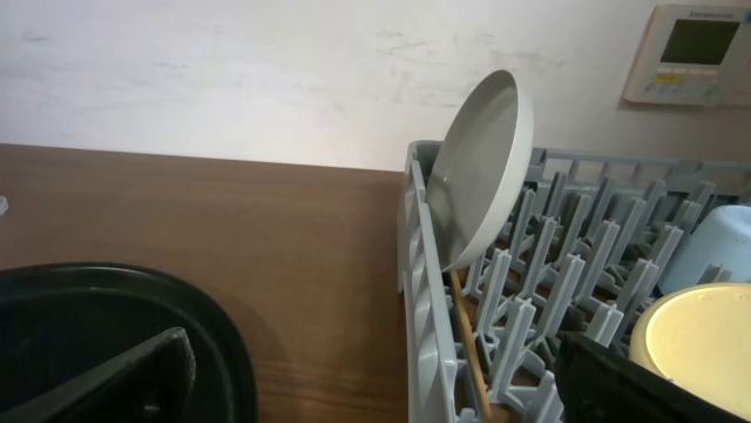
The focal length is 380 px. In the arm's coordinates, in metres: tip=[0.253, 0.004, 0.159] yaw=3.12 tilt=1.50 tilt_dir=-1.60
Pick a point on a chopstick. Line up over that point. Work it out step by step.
Chopstick: at (469, 342)
Going straight down, the gripper lands: below the picture
Gap right in the picture: about 0.082 m
Gap up in the picture: about 0.141 m
Picture right, in the arm's axes = (cos(yaw), sin(yaw)) = (cos(3.12), sin(3.12)) = (-1.000, 0.022)
Picture up, in the arm's axes = (-sin(yaw), cos(yaw)) = (-0.022, -1.000)
Move = gap right * picture right + gap up * picture up = 0.082 * (-1.000, 0.022) + 0.141 * (-0.022, -1.000) = (-0.085, -0.139) m
Target = tip + move = (0.253, 0.004) + (-0.085, -0.139) = (0.168, -0.135) m
Length of the move = sqrt((-0.085)^2 + (-0.139)^2) = 0.163 m
Already lined up (within 0.02 m)? 0.163 >= 0.02, so no
